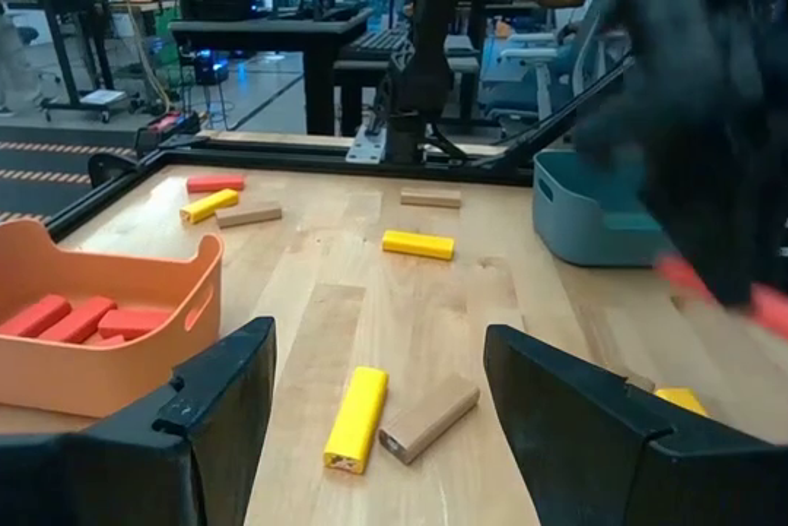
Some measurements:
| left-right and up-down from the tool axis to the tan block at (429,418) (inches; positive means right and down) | [+2, +5] |
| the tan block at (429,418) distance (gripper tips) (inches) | 8 |
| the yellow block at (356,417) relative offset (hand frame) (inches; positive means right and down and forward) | [+0, +5, +6] |
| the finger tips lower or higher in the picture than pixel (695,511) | higher |
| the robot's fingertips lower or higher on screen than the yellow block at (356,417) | higher |
